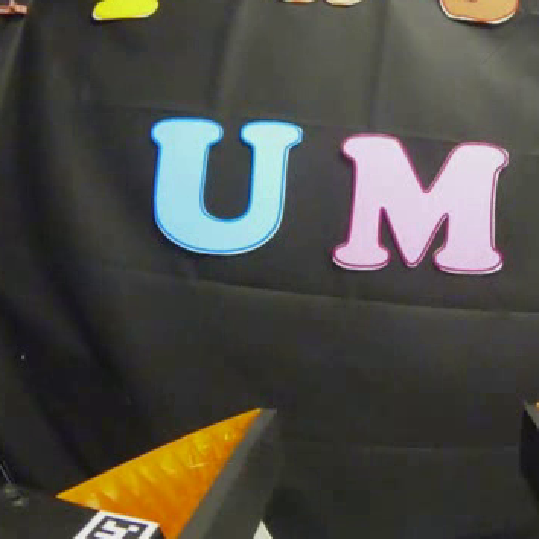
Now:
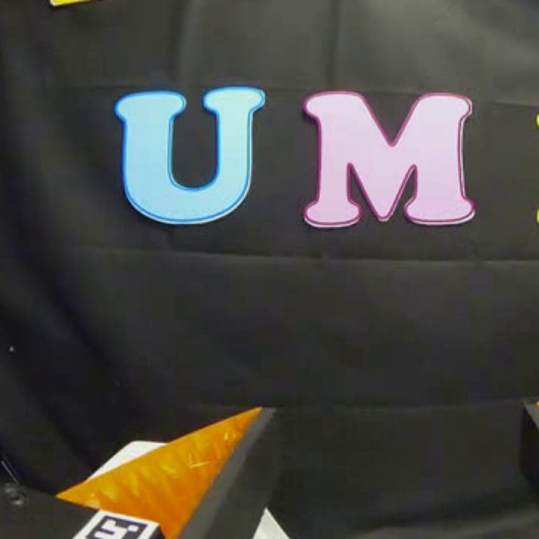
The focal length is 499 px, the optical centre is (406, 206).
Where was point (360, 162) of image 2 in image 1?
[393, 206]
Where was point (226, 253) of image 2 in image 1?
[252, 286]
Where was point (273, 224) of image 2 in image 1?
[301, 262]
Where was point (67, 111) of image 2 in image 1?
[102, 130]
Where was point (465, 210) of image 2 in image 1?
[493, 261]
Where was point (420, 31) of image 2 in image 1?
[462, 77]
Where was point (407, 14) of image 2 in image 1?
[449, 59]
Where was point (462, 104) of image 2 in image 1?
[498, 155]
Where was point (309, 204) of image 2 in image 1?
[339, 245]
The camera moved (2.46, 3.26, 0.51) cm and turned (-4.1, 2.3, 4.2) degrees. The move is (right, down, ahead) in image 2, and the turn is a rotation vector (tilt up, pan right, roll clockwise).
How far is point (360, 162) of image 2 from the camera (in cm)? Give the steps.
In image 1: (393, 206)
Lens distortion: too large to triangulate
Depth by eye ~ 101.6 cm
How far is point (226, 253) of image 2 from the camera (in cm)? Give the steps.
In image 1: (252, 286)
Lens distortion: too large to triangulate
Depth by eye ~ 95.6 cm
